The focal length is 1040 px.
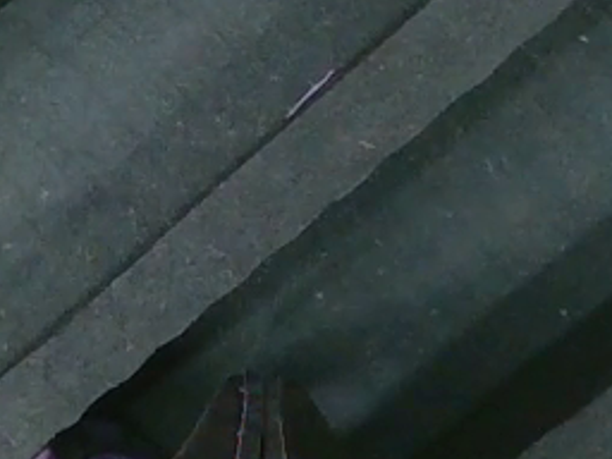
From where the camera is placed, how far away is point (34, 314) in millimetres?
163

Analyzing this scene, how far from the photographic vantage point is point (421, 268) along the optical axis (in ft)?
0.51

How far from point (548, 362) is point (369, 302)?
0.088 feet

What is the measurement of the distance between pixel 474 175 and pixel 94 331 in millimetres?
57

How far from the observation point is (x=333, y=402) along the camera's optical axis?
0.16 m

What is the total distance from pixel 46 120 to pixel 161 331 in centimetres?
4.0

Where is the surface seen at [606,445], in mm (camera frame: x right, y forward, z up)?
(38, 136, -27)

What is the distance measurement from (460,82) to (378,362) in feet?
0.17

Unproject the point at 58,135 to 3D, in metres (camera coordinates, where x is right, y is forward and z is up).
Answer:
(-0.037, 0.154, 0.014)

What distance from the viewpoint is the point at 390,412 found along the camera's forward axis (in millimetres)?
160

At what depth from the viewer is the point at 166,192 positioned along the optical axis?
15.5 cm

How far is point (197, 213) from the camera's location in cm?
13.2

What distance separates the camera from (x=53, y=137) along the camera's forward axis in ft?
0.51

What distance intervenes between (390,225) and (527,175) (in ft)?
0.07

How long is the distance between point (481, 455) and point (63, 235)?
0.07 meters

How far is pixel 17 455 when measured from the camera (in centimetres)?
14.4

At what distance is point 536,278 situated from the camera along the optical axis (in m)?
0.15

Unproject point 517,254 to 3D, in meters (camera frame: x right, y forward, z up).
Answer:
(0.031, 0.152, -0.003)
